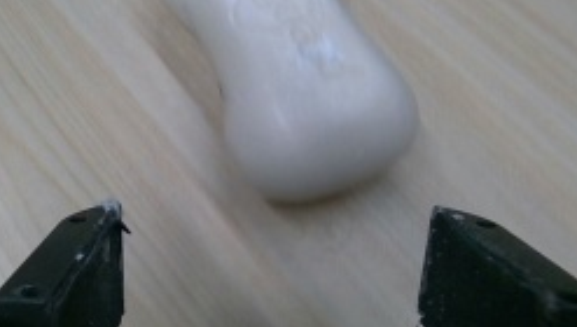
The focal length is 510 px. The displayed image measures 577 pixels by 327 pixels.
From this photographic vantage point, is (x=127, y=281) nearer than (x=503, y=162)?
Yes

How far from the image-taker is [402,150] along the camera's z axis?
137mm

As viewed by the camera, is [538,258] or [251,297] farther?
[251,297]

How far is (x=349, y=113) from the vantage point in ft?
0.419

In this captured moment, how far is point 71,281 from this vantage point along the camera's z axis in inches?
2.64

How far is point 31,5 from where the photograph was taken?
0.159 meters

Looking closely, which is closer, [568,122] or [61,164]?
[61,164]

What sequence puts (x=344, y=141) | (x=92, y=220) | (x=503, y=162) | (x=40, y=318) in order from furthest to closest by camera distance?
(x=503, y=162)
(x=344, y=141)
(x=92, y=220)
(x=40, y=318)

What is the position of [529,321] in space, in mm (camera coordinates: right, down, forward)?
(32, 21, 71)

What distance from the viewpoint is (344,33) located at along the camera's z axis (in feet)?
0.435

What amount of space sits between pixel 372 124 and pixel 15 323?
9.4cm

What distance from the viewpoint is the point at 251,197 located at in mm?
146

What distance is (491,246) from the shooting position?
82mm

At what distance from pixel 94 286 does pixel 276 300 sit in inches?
2.72

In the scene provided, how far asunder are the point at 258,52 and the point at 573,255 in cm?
10.6

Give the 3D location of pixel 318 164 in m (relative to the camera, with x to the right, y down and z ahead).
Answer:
(0.007, 0.000, 0.129)

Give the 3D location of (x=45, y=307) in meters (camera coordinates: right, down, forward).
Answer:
(-0.031, 0.018, 0.060)

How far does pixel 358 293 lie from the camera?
0.140 metres

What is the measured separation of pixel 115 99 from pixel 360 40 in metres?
0.073

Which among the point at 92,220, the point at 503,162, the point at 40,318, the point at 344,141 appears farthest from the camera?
the point at 503,162

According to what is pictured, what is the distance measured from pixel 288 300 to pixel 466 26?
10.8cm

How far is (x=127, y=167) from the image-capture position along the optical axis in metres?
0.144

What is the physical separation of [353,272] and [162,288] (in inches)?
2.09
